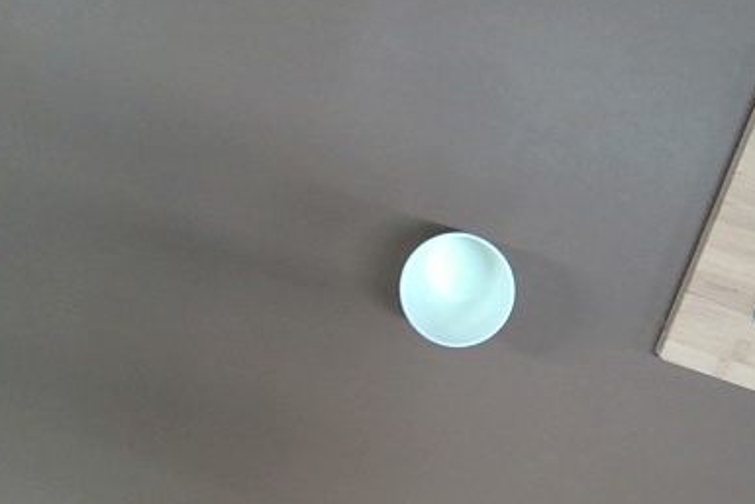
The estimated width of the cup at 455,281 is 8.5 cm.
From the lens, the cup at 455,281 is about 57.8 cm away.
